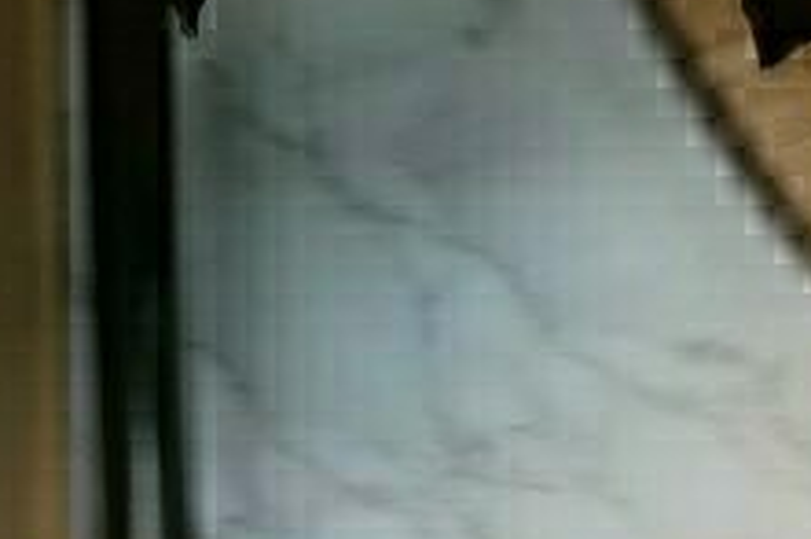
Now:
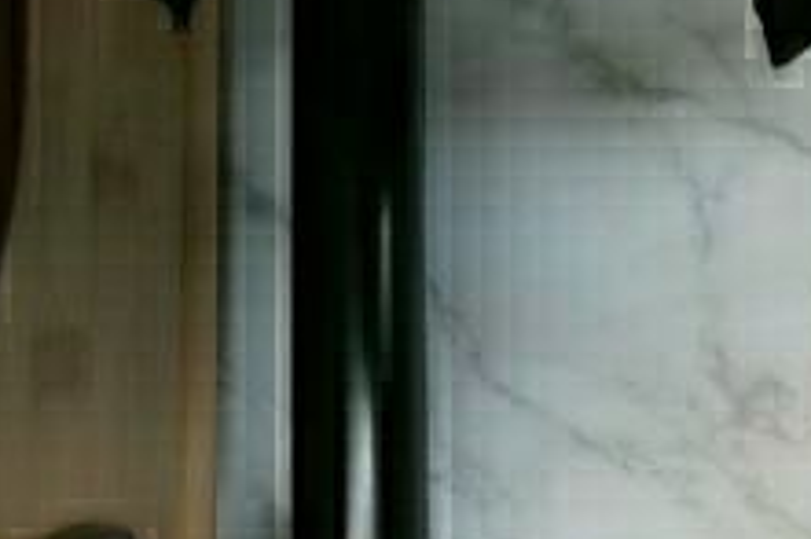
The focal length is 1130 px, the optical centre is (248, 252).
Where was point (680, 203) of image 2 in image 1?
[413, 303]
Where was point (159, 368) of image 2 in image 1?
[9, 443]
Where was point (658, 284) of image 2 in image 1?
[398, 365]
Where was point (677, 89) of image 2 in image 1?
[404, 217]
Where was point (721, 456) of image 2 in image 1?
[445, 496]
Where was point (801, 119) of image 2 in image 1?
[497, 239]
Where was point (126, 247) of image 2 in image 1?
out of view
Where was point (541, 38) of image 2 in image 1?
[309, 177]
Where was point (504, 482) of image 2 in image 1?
[287, 523]
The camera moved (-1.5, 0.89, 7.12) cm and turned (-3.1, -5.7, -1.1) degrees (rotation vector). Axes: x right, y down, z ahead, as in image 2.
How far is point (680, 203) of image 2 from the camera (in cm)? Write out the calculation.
In image 1: (413, 303)
Lens distortion: small
Without the rotation = (413, 303) rotated by (3.1, 5.7, 1.1) degrees = (529, 246)
Disparity in x = 529 - 680 = -151 px
Pixels from centre = 529 - 248 = 281 px
Depth = (focal length * move right - pixels from centre * move ahead) / disparity = (1130 * (-1.5) - 281 * 7.12) / (-151) = (-1695 - 2000.72) / (-151) = -3695.72 / (-151) = 24.5 cm
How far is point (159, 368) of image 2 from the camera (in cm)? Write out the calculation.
In image 1: (9, 443)
Lens distortion: small
Without the rotation = (9, 443) rotated by (3.1, 5.7, 1.1) degrees = (123, 375)
Disparity in x = 123 - 159 = -36 px
Pixels from centre = 123 - 248 = -125 px
Depth = (focal length * move right - pixels from centre * move ahead) / disparity = (1130 * (-1.5) - (-125) * 7.12) / (-36) = (-1695 - (-890)) / (-36) = -805 / (-36) = 22.4 cm
